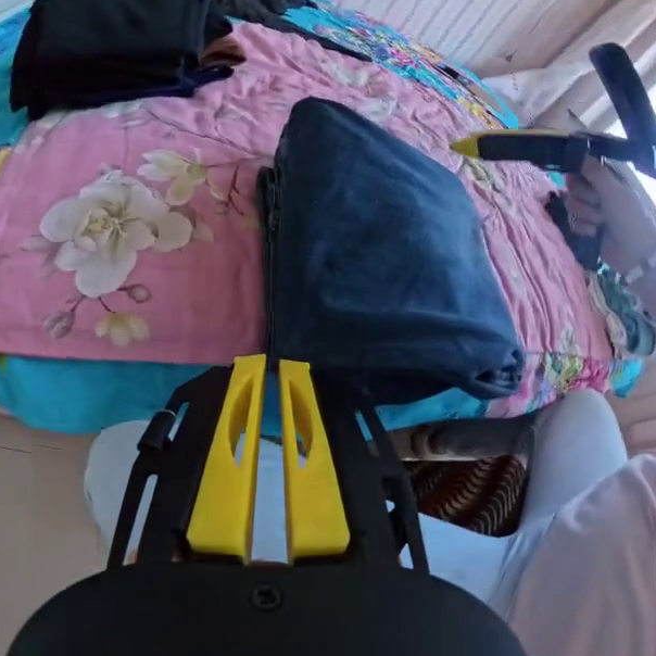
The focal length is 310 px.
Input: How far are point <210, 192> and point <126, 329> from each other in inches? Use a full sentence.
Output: The estimated distance from point <126, 329> to point <210, 192> is 7.3 inches.
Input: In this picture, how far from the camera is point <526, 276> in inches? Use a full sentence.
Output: The estimated depth of point <526, 276> from the camera is 24.2 inches.
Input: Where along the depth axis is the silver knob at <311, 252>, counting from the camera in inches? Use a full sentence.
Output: I can't tell, because I don't see any silver knob.
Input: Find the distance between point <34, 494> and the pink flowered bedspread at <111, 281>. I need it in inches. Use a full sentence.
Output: The distance from point <34, 494> to the pink flowered bedspread at <111, 281> is 35.1 inches.
